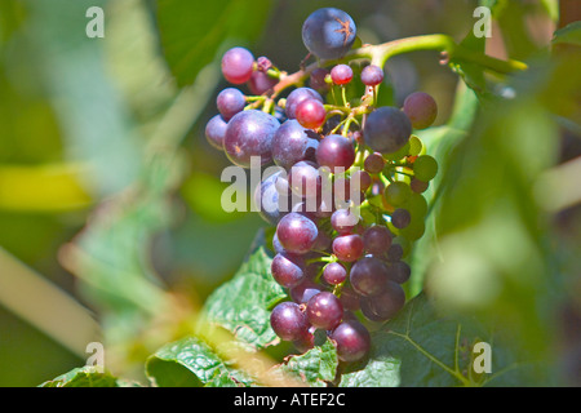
The overall length of the grape cluster works out to 4 inches.
Judging from the image, the grape stem at column 402, row 48 is about 3 inches long.
The range from the camera to the ripe dark grape at column 249, row 137 is 10 inches.
